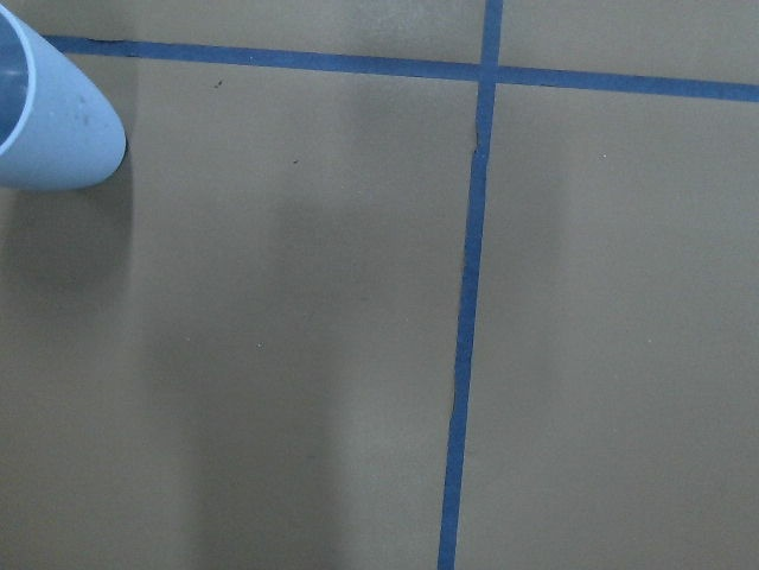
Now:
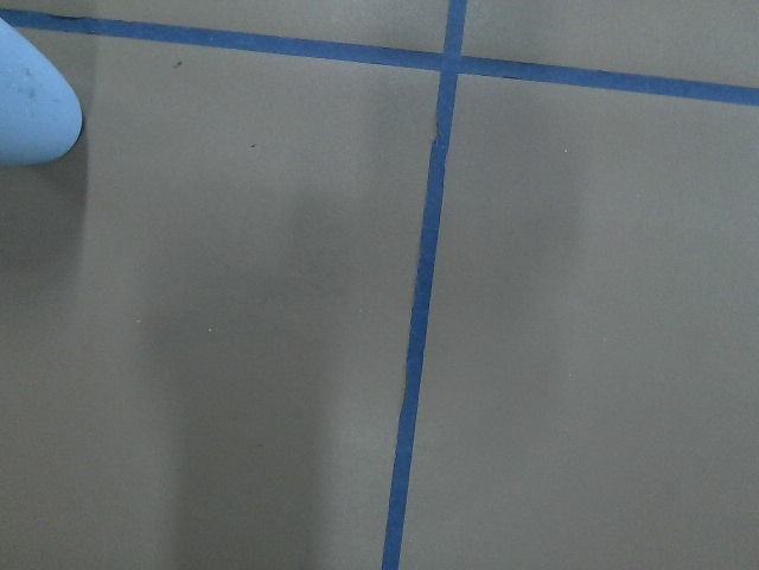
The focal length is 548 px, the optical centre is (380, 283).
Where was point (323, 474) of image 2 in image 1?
[375, 483]
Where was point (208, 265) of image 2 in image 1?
[255, 281]
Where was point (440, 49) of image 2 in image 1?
[477, 60]
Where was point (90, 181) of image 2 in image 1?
[135, 202]
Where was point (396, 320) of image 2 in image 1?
[443, 328]
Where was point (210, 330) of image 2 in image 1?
[259, 345]
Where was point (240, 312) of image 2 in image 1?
[288, 327]
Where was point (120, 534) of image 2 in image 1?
[176, 551]
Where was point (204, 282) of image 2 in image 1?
[252, 297]
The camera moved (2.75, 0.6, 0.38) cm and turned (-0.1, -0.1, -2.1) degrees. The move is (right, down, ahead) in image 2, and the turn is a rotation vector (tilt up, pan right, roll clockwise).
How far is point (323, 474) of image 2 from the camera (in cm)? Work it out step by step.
In image 1: (375, 483)
Lens distortion: small
Without the rotation = (375, 483) rotated by (0.1, 0.1, 2.1) degrees = (369, 482)
Parallax in x = 369 - 323 = 46 px
Pixels from centre = 369 - 380 = -11 px
Depth = (focal length × move right - pixels from centre × move ahead) / parallax = (548 × 2.75 - (-11) × 0.38) / 46 = (1507 - (-4.18)) / 46 = 1511.18 / 46 = 32.9 cm
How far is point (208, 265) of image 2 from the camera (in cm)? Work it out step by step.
In image 1: (255, 281)
Lens distortion: small
Without the rotation = (255, 281) rotated by (0.1, 0.1, 2.1) degrees = (256, 275)
Parallax in x = 256 - 208 = 48 px
Pixels from centre = 256 - 380 = -124 px
Depth = (focal length × move right - pixels from centre × move ahead) / parallax = (548 × 2.75 - (-124) × 0.38) / 48 = (1507 - (-47.12)) / 48 = 1554.12 / 48 = 32.4 cm
